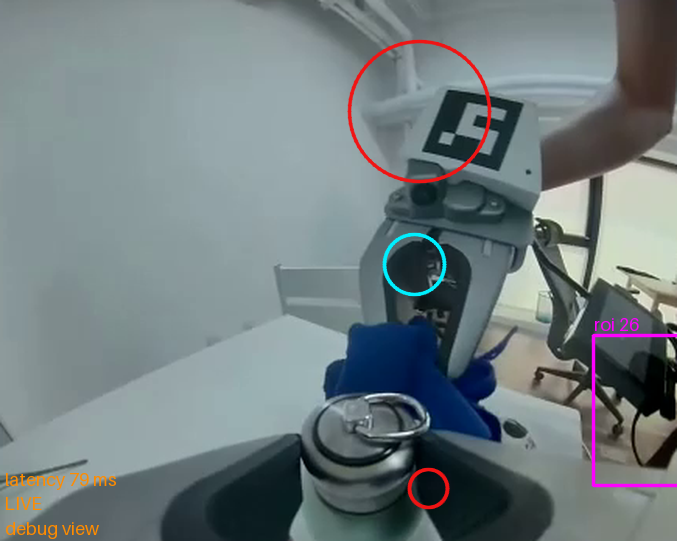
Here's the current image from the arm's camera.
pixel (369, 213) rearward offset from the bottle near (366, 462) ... 210.2 cm.
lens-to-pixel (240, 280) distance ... 135.3 cm.
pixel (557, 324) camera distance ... 104.8 cm.
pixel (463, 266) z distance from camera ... 14.7 cm.
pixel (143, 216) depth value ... 94.5 cm.
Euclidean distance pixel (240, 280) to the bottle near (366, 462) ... 141.5 cm.
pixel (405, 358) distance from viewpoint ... 12.1 cm.
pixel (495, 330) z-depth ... 195.1 cm.
